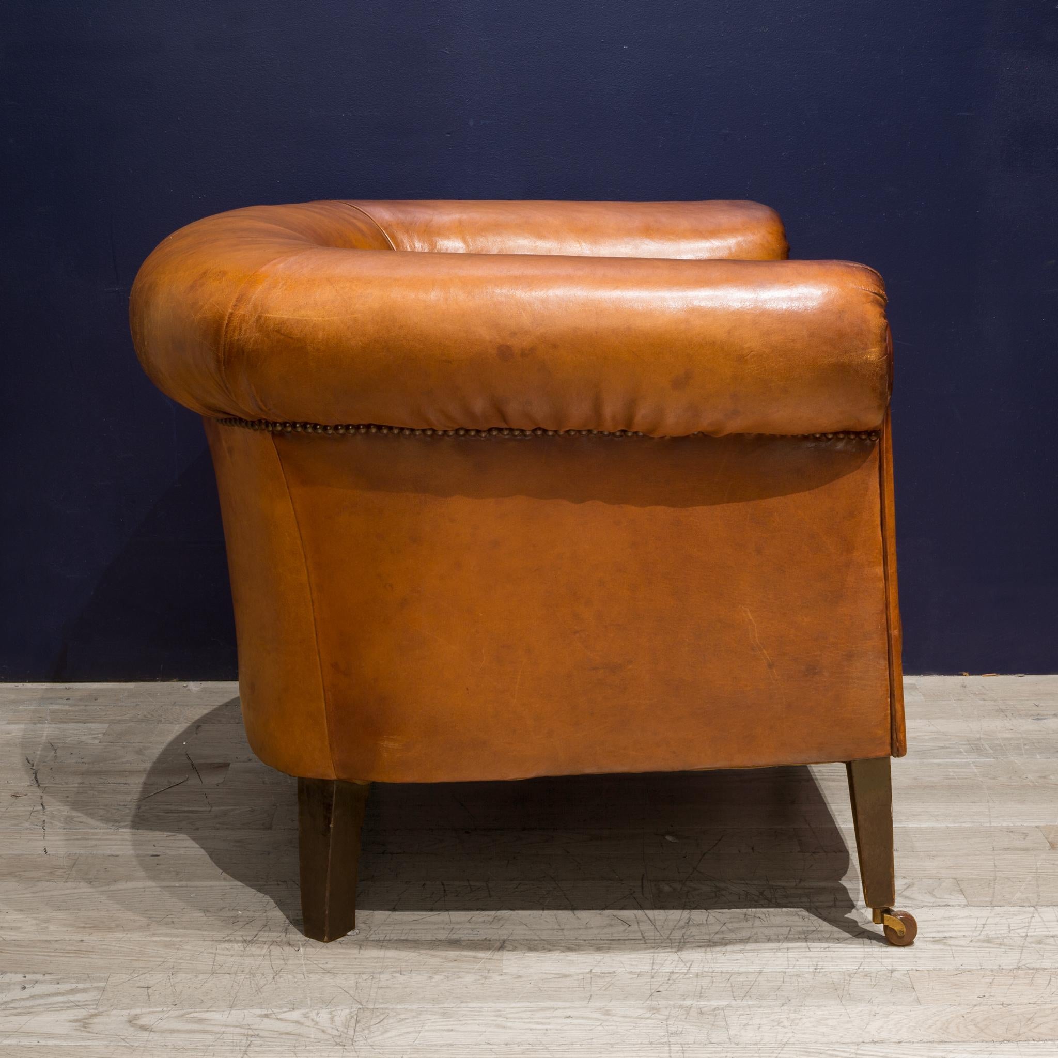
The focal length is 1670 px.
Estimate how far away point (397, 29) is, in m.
2.402
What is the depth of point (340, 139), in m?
2.449
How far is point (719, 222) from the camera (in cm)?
231.5
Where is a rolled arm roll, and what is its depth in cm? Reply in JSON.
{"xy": [513, 340], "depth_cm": 162.5}
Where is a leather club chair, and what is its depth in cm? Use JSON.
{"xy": [539, 497], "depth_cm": 173.6}
